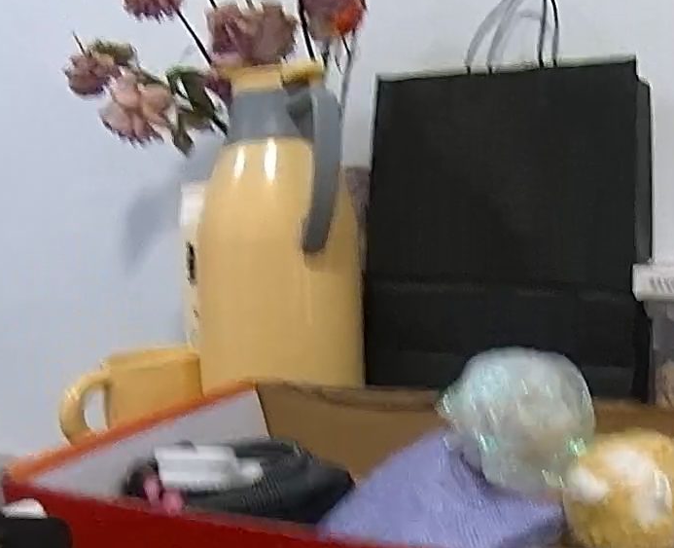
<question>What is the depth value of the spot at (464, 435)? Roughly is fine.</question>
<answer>30 cm</answer>
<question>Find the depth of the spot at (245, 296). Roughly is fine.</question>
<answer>57 cm</answer>
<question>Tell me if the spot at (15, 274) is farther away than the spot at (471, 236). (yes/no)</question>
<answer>Yes</answer>
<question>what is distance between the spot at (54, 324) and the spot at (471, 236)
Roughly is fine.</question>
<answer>74 cm</answer>
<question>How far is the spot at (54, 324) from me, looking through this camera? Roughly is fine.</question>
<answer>110 cm</answer>
